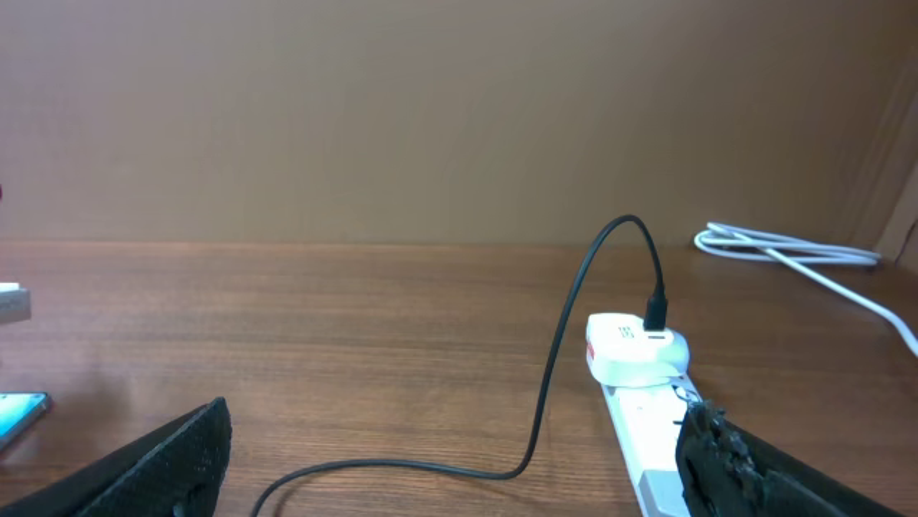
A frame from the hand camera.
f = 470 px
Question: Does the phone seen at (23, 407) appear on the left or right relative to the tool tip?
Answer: left

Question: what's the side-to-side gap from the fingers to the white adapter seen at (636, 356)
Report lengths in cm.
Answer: 12.6 right

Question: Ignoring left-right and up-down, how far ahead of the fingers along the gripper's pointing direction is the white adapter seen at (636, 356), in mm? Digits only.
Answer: 197

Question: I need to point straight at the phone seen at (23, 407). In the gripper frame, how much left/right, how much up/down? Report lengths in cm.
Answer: 31.5 left / 16.8 down

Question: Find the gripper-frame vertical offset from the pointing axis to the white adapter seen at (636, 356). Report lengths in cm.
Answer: 12.8 down

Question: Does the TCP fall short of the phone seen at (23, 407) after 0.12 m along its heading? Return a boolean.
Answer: True

